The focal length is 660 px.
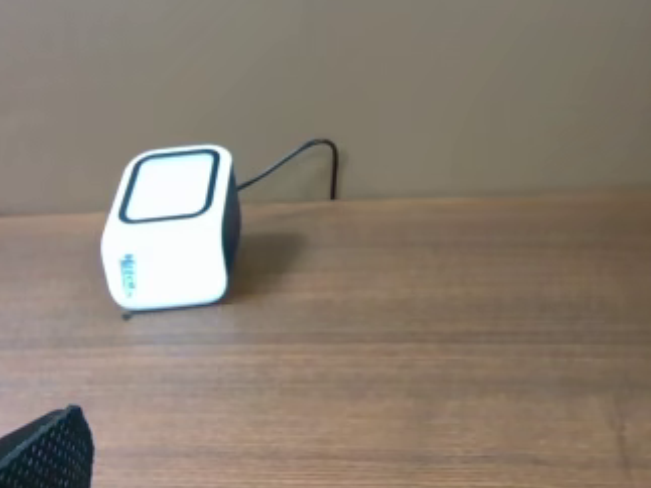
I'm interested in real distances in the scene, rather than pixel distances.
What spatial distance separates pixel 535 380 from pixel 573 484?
0.078 metres

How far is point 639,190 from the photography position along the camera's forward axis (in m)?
0.580

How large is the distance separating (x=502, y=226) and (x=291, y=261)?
0.184m

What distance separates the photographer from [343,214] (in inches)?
24.50

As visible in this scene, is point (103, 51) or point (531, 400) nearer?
point (531, 400)

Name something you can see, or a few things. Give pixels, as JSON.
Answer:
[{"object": "thin cable", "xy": [335, 170]}]

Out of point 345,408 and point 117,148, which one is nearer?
point 345,408

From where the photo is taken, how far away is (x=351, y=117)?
613 mm

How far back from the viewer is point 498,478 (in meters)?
0.325

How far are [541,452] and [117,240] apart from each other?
32.8cm

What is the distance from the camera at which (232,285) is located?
53.4cm

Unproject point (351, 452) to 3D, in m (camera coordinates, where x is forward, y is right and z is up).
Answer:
(0.357, 0.015, -0.111)

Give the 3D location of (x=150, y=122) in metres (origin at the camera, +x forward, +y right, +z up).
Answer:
(0.654, -0.168, 0.119)

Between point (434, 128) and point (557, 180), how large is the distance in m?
0.130

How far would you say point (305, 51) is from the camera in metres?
0.590

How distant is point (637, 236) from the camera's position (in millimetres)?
507

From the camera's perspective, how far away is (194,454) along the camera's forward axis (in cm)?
37.6

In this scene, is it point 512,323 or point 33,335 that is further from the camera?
point 33,335
